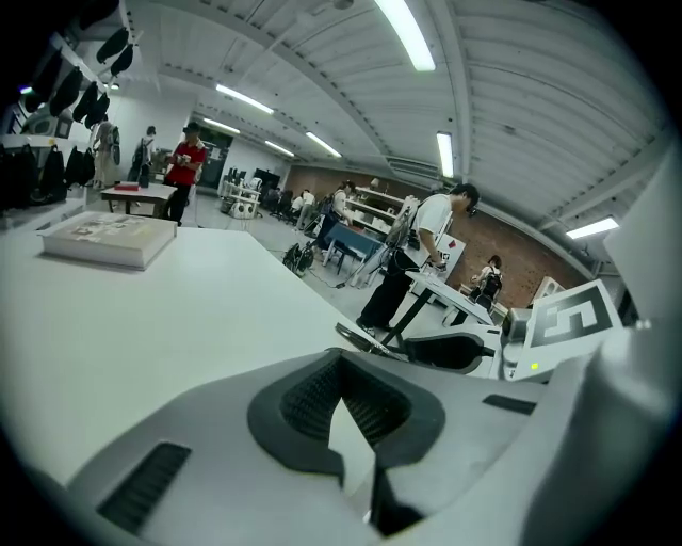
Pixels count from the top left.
camera proximity pixel column 271, row 156 vs pixel column 323, row 341 = pixel column 323, row 341
pixel column 232, row 153 range from camera (metres) = 3.83
pixel column 249, row 344 camera depth (metres) = 0.16
3D distance between pixel column 232, row 153 and pixel column 249, row 344 (metres) = 6.27
nearer item, pixel column 323, row 167 vs pixel column 315, row 323 = pixel column 315, row 323
depth reading for pixel column 431, row 155 (metres) = 2.64
true distance pixel column 315, row 323 to pixel column 271, row 156 (metres) = 6.29
